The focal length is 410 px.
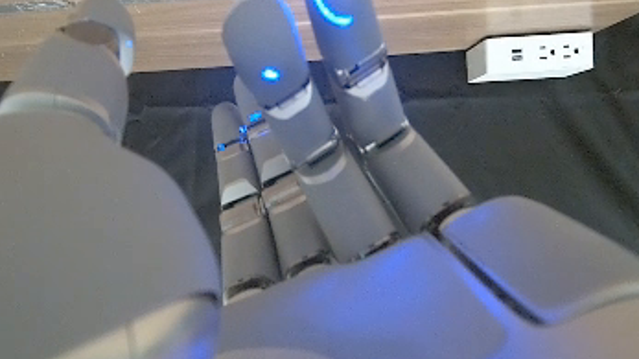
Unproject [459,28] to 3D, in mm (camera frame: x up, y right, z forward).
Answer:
(169, 169, 507)

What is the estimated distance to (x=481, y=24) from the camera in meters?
0.50

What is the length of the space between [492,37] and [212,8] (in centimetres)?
36.7

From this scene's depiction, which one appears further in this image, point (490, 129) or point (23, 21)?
point (490, 129)

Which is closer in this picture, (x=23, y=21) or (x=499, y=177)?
(x=23, y=21)

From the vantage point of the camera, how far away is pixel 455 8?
43.4 cm

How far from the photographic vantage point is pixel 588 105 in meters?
0.60

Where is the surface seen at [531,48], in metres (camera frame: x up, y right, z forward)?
(0.157, 0.274, 0.547)

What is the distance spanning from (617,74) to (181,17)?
575 mm

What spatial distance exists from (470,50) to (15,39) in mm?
566

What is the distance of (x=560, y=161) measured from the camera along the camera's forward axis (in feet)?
2.00

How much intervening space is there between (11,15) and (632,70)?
736mm

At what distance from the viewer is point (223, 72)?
1.989 feet

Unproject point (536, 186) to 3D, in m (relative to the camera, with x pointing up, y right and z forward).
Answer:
(-0.009, 0.312, 0.610)

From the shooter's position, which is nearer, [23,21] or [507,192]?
[23,21]

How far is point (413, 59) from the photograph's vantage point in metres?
0.62

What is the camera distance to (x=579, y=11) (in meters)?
0.48

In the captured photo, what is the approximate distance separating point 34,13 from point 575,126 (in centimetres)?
67.7

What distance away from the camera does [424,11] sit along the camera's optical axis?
438mm

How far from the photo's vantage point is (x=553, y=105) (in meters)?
0.61

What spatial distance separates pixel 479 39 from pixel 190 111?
417mm
